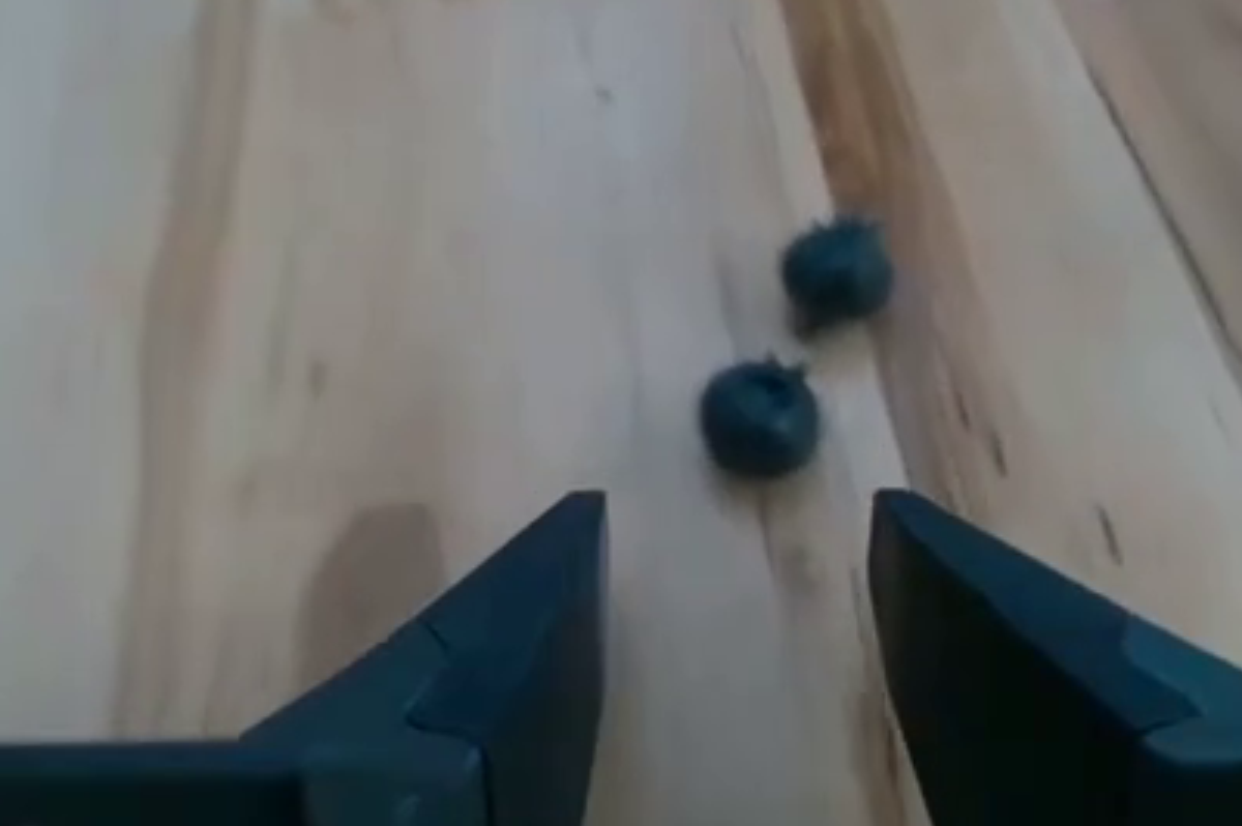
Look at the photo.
1. How far is the small dark berry located at 756,405 from me, looking through this camera? Round it.
Approximately 12 centimetres.
